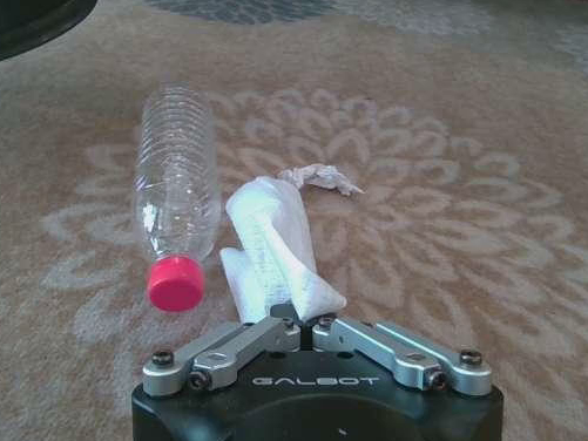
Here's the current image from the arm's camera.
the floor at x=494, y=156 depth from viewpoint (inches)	19
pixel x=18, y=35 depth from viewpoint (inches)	13
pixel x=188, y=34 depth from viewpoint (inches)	26
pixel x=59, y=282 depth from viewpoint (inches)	12
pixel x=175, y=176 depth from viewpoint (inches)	12
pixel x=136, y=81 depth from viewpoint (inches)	21
